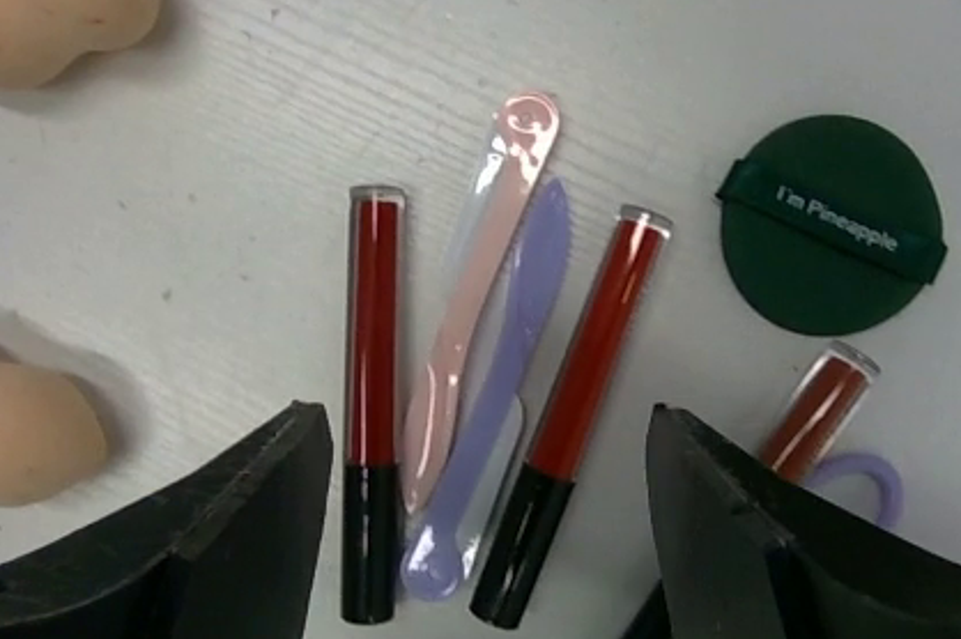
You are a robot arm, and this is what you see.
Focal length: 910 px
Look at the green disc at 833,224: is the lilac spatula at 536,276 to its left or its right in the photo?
Left
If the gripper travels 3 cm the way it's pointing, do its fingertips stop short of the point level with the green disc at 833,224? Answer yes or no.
Yes
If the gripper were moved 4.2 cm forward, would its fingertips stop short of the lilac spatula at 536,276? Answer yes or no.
Yes
